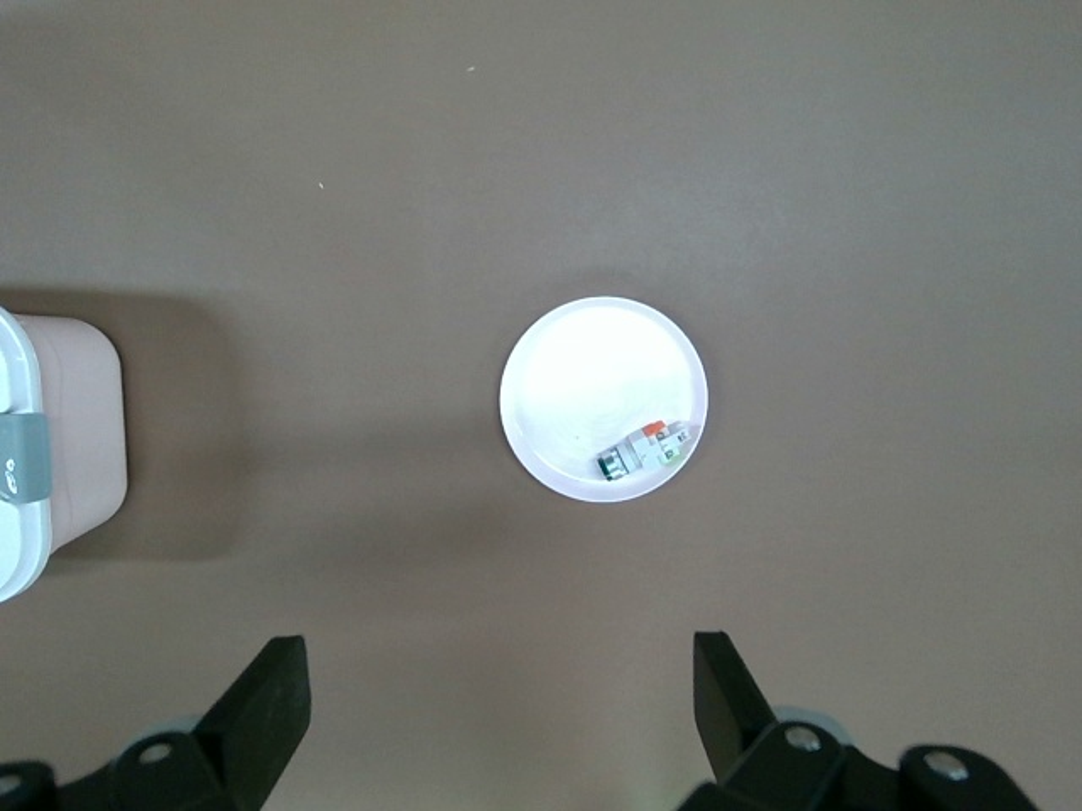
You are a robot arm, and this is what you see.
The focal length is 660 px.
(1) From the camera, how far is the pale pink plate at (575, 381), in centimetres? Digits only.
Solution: 57.7
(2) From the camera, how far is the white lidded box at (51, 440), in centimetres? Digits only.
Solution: 49.9
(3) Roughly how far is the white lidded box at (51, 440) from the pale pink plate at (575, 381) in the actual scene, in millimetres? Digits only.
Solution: 417
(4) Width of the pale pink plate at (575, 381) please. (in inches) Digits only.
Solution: 7.1
